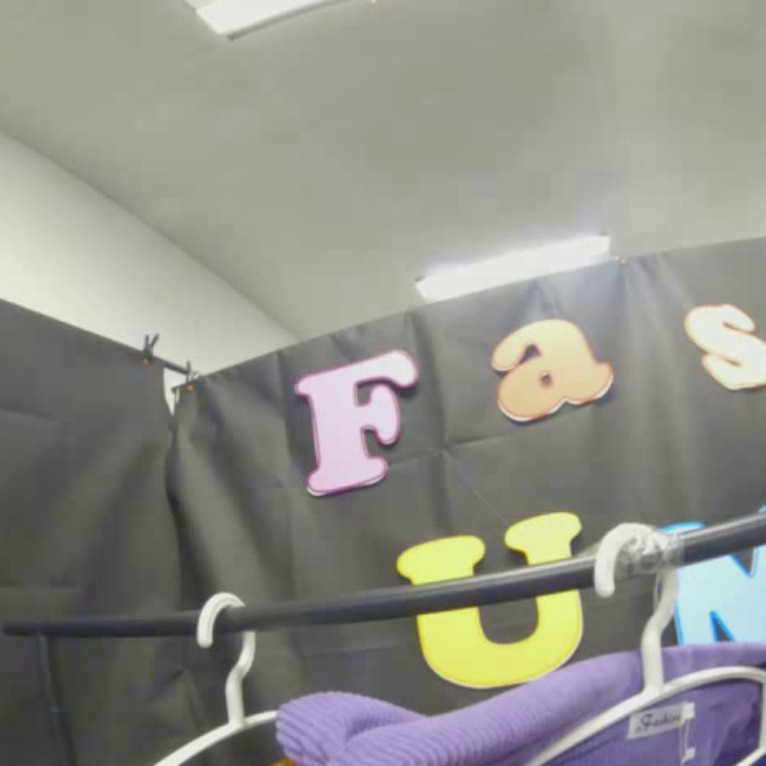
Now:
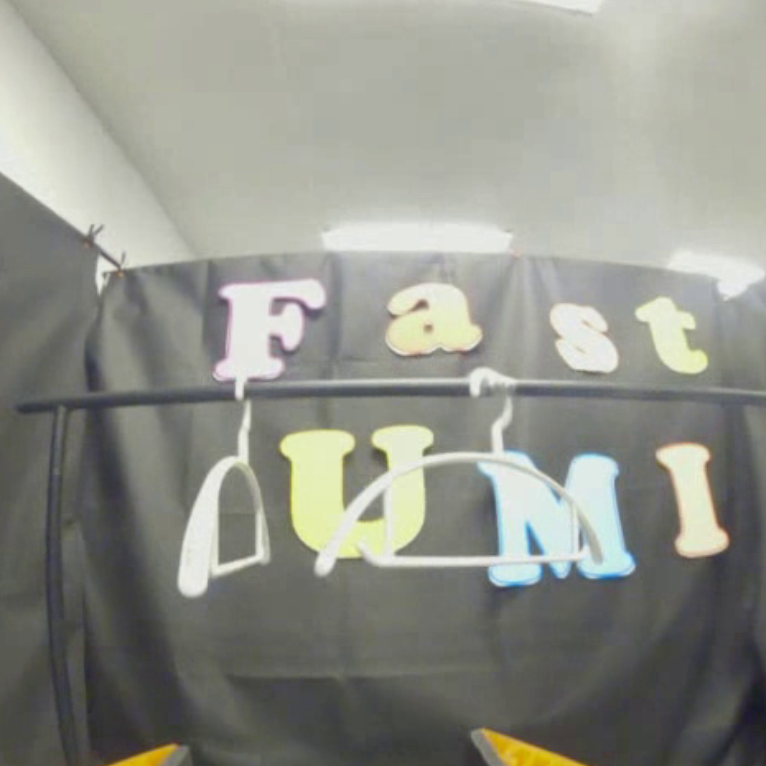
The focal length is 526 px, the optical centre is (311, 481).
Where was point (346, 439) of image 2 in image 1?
[474, 544]
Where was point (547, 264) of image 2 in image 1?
[660, 263]
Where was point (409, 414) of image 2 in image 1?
[545, 497]
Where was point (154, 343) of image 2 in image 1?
[237, 463]
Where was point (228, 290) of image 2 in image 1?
[304, 385]
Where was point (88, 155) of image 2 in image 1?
[136, 265]
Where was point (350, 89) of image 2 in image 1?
[373, 130]
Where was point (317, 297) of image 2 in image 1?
[405, 371]
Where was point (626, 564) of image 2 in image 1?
out of view
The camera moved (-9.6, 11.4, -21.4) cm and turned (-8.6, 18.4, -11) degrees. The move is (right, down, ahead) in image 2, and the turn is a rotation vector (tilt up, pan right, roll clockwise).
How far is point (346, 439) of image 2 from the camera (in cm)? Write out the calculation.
Match in image 1: (474, 544)
Lens distortion: too large to triangulate
Depth by eye ≈ 115.6 cm
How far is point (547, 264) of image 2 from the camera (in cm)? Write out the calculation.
Match in image 1: (660, 263)
Lens distortion: too large to triangulate
Depth by eye ≈ 122.5 cm
